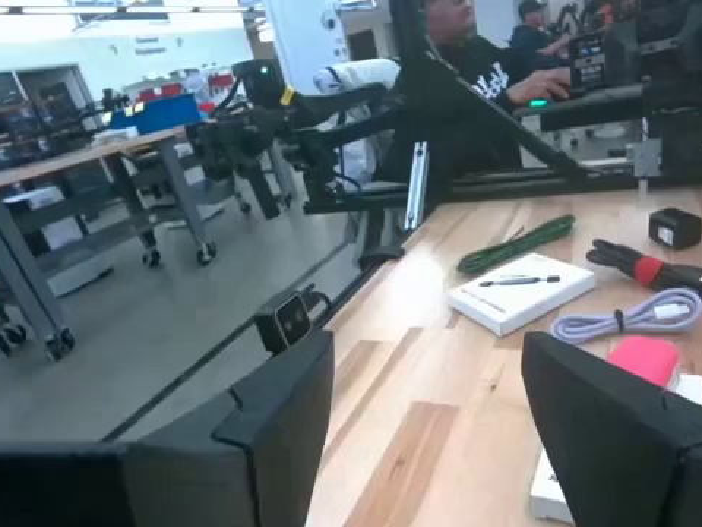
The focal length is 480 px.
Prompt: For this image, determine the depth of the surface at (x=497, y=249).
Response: About 54.6 centimetres

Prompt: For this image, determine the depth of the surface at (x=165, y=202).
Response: About 326.5 centimetres

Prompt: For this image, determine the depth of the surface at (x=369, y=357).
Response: About 43.2 centimetres

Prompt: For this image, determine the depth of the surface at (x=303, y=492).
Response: About 8.3 centimetres

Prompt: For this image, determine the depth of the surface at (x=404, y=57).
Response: About 68.3 centimetres

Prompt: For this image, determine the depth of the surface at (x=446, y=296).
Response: About 50.0 centimetres

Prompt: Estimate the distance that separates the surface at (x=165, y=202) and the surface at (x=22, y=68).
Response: About 152.6 centimetres

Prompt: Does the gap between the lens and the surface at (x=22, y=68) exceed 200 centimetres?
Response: Yep

